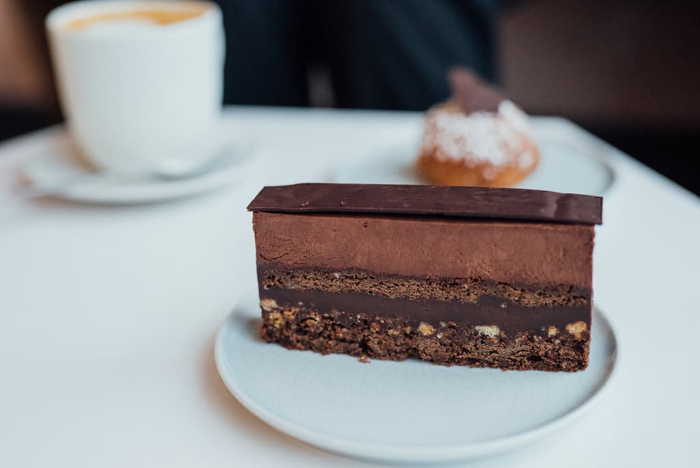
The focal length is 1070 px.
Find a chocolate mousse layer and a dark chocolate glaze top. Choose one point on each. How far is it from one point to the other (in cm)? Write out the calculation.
Chocolate mousse layer: pixel (429, 245), depth: about 36.1 cm
Dark chocolate glaze top: pixel (433, 203), depth: about 35.7 cm
Gap in the image plane: about 1.4 cm
Depth gap = 36.1 - 35.7 = 0.4 cm
Straight-line distance = sqrt(gap in the image plane^2 + depth gap^2) = sqrt(1.4^2 + 0.4^2) = 1.5 cm
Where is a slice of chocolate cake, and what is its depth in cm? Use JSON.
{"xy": [427, 273], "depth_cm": 36.7}
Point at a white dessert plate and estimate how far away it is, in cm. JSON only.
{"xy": [549, 172], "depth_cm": 52.6}
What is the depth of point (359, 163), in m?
0.55
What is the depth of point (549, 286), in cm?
35.9
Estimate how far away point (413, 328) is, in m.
0.37
